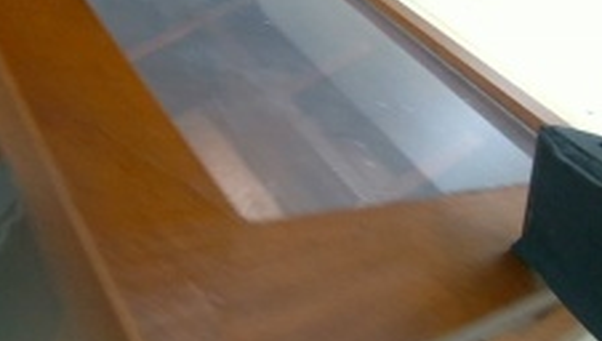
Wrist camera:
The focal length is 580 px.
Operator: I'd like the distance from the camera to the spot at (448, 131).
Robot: The camera is 22.0 cm from the spot at (448, 131).
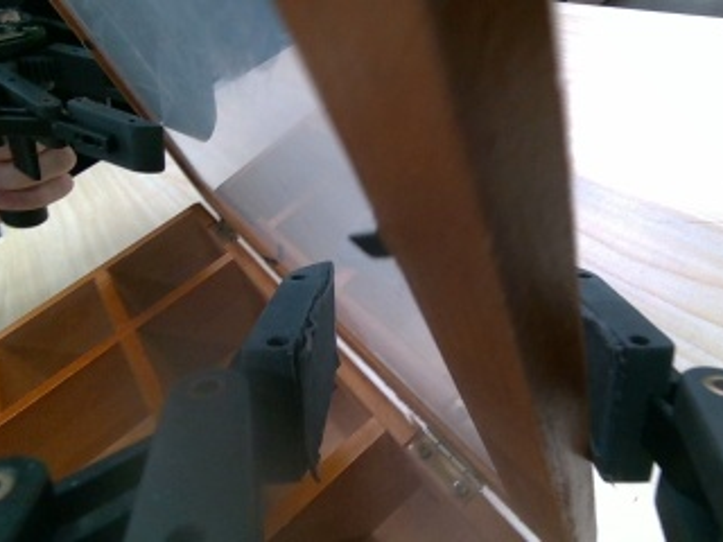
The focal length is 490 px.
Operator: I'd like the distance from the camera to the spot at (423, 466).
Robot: The camera is 14.6 cm from the spot at (423, 466).
